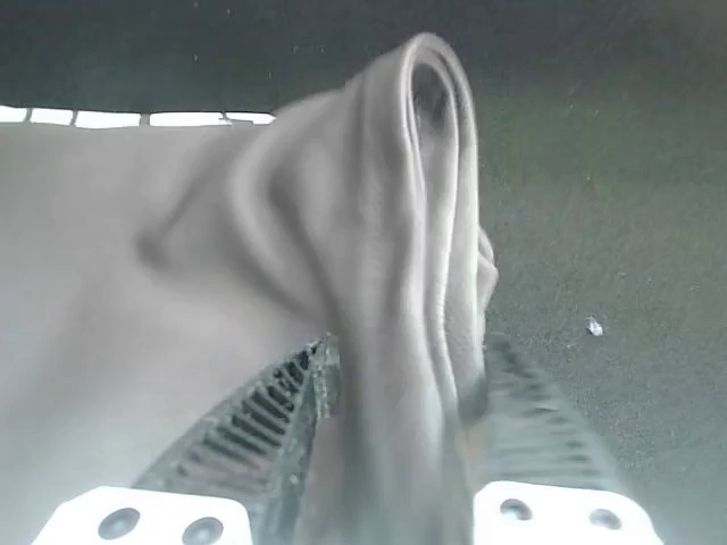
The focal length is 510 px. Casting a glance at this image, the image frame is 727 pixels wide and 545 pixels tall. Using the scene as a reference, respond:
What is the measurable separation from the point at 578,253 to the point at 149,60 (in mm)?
225

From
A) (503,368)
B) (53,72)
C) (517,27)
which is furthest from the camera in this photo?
(517,27)

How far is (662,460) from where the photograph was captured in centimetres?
26.0

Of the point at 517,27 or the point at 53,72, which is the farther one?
the point at 517,27

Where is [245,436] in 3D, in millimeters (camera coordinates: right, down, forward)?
(-18, 28, 83)

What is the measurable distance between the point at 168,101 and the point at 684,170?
0.898 feet

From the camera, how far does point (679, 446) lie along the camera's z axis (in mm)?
264

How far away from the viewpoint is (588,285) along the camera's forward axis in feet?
0.869

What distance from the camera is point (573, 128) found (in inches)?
10.88

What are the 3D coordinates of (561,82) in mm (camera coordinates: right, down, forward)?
(110, -98, 279)

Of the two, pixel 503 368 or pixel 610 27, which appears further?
pixel 610 27

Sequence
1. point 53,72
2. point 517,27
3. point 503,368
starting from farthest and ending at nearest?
point 517,27 > point 53,72 > point 503,368

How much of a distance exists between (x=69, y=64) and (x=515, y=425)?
0.230 meters

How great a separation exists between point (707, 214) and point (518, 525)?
291mm

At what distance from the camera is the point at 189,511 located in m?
0.065

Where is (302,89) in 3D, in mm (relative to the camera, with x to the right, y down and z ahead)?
(-26, -83, 243)

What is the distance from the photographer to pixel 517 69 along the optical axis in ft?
0.897

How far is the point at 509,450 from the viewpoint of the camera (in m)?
0.080

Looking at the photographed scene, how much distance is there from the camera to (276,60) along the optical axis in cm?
24.2

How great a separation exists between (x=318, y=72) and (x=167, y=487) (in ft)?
0.700

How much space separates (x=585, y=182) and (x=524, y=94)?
56 millimetres

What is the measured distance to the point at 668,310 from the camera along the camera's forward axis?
0.900 ft

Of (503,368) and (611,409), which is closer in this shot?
(503,368)
